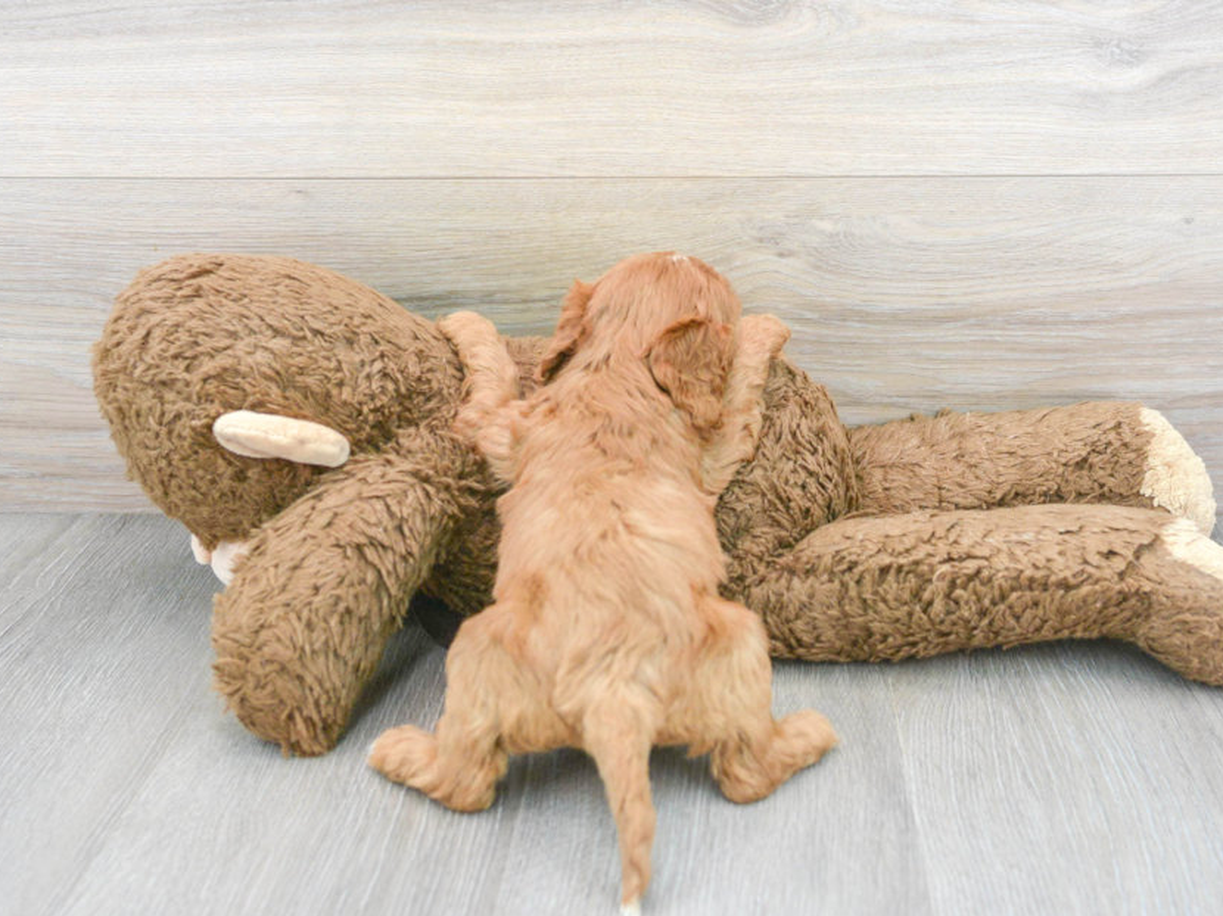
Q1. What is the maximum extent of the apricot puppy, in centimetres?
A1. I'd put the apricot puppy at 33.2 cm.

